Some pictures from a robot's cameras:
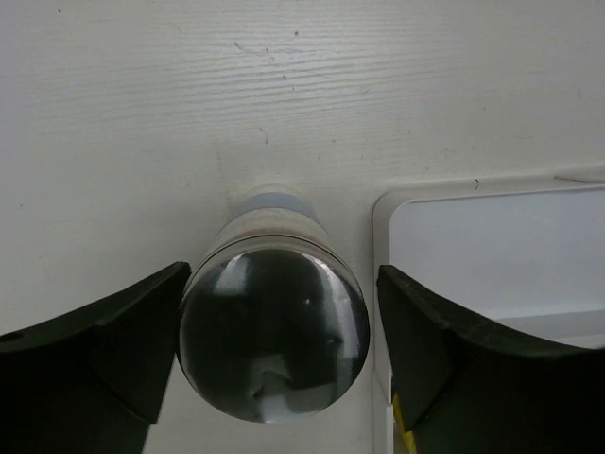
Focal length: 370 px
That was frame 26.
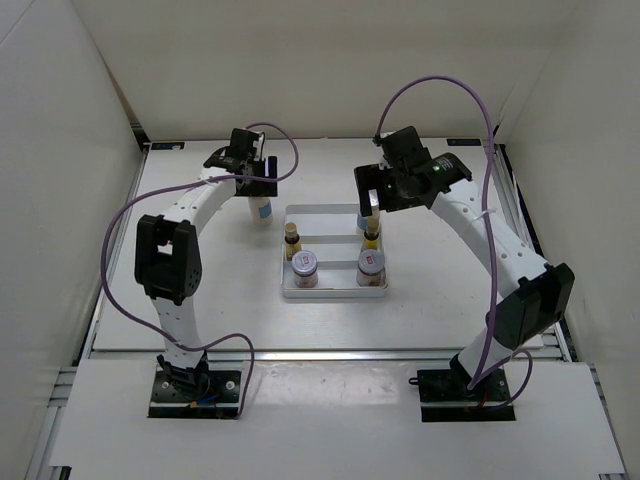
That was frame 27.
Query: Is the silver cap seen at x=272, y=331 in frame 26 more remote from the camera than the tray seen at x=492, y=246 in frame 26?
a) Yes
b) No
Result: b)
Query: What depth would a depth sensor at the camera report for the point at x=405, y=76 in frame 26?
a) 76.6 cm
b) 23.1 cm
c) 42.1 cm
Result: b)
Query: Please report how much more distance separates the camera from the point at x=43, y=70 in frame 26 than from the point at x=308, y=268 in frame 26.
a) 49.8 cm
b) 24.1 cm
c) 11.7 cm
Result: c)
